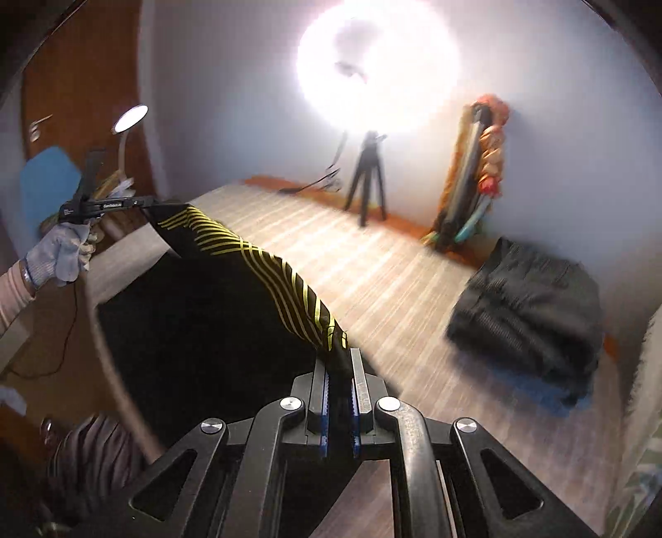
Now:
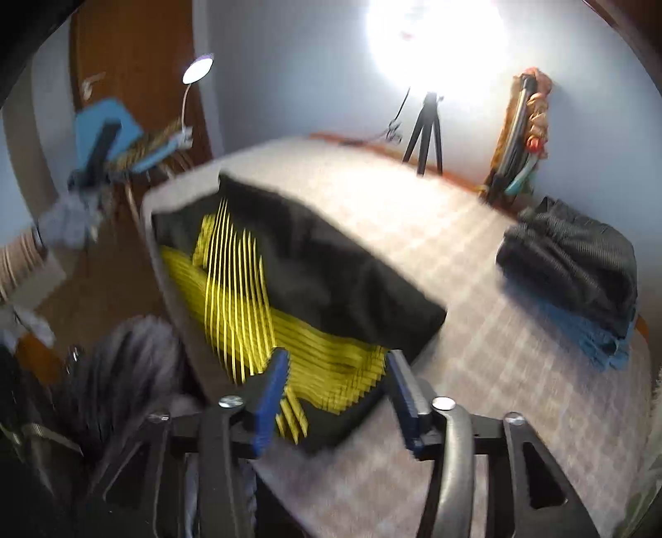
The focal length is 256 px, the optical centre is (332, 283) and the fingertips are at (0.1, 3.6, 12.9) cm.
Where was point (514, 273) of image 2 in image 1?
[466, 345]
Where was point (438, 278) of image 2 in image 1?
[382, 364]
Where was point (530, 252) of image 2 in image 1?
[482, 328]
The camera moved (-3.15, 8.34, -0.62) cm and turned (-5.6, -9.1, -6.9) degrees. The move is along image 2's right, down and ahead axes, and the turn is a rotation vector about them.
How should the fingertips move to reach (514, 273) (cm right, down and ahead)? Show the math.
Match in image 1: (466, 345)
Lens distortion: too large to triangulate
Depth by eye ≈ 25.6 cm
Right of the camera ≈ 22.5 cm
Down from the camera ≈ -1.2 cm
From the fingertips = (right, down, depth) - fingertips = (22.5, -1.2, 25.6) - (0.1, 3.6, 12.9) = (22.4, -4.8, 12.7) cm
Between the fingers? no
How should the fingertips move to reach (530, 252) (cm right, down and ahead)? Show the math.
Match in image 1: (482, 328)
Lens distortion: too large to triangulate
Depth by eye ≈ 22.8 cm
Right of the camera ≈ 22.9 cm
Down from the camera ≈ -3.6 cm
From the fingertips = (right, down, depth) - fingertips = (22.9, -3.6, 22.8) - (0.1, 3.6, 12.9) = (22.8, -7.2, 9.9) cm
Between the fingers? no
